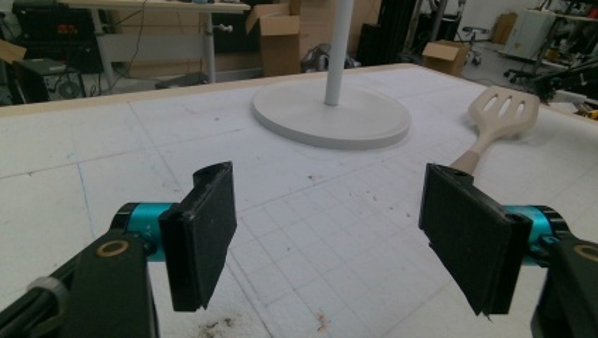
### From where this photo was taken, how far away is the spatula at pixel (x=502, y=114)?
406 millimetres

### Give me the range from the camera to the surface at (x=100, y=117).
347 millimetres

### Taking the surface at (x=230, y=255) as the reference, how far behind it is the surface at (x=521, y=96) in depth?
223 millimetres

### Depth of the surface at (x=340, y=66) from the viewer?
382 millimetres

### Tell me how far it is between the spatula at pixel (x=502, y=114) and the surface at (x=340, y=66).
228 millimetres

